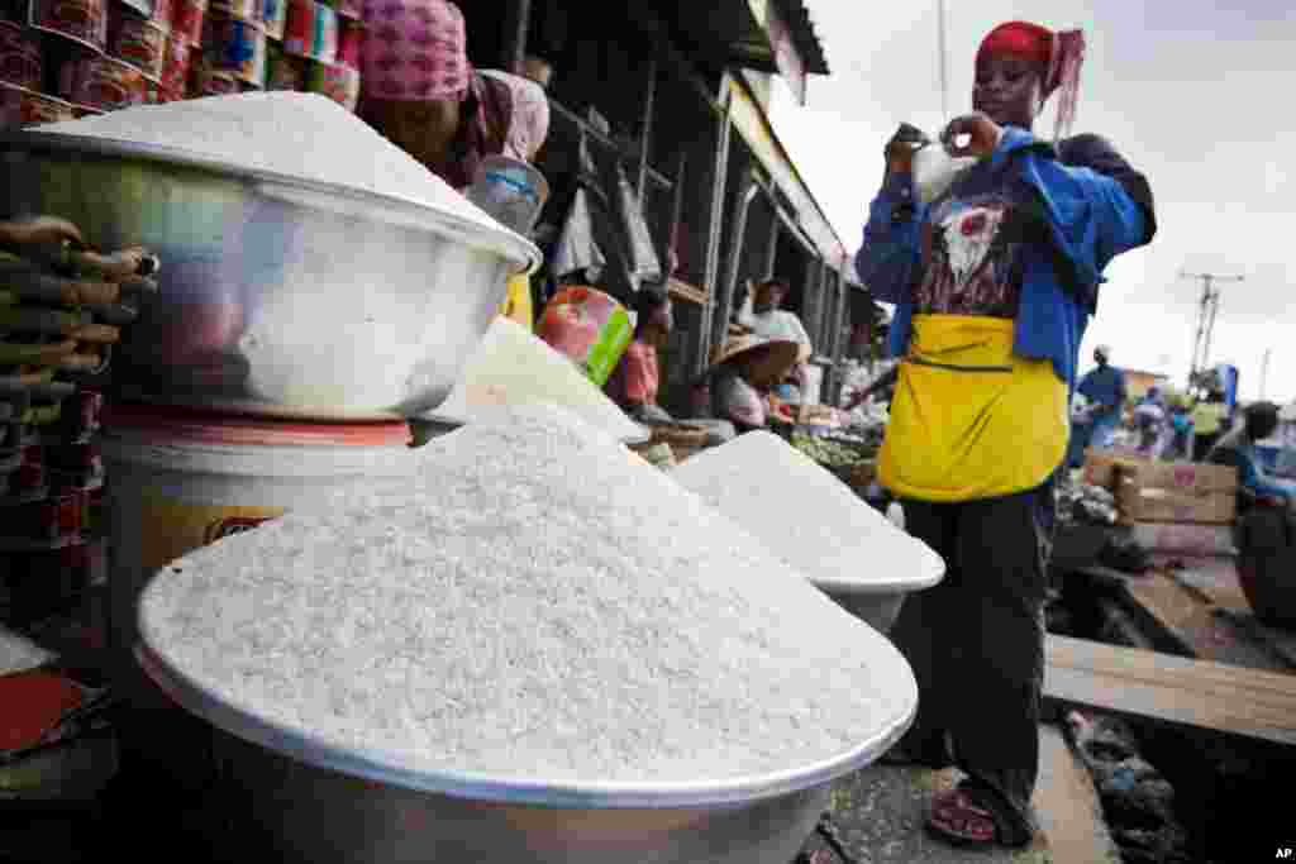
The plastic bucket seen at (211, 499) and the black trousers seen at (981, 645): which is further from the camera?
the black trousers
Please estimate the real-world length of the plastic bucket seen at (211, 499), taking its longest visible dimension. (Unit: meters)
about 0.381 m
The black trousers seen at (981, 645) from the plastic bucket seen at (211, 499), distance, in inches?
about 52.2 in
